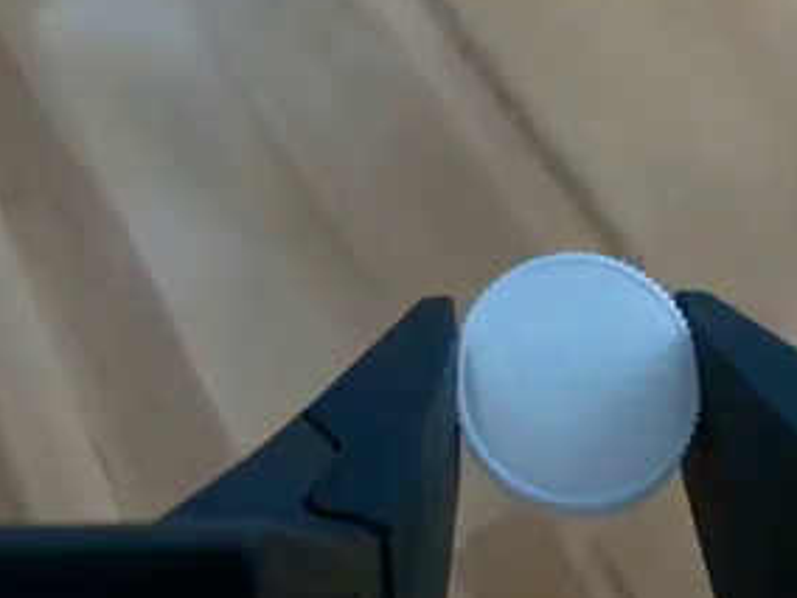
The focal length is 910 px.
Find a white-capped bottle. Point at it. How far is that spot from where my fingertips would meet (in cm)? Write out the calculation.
Where the fingertips would meet: pixel (571, 332), depth ≈ 10.9 cm
White-capped bottle: pixel (582, 383), depth ≈ 9.3 cm
Ahead = object depth - fingertip depth = 9.3 - 10.9 = -1.6 cm
Right of the fingertips ≈ 0.0 cm
Down from the fingertips ≈ 0.2 cm
Straight-line distance = √(ahead² + right² + down²) = √((-1.6)² + 0.0² + 0.2²) = 1.6 cm
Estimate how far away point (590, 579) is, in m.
0.301
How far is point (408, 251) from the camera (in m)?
0.354
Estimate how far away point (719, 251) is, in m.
0.192
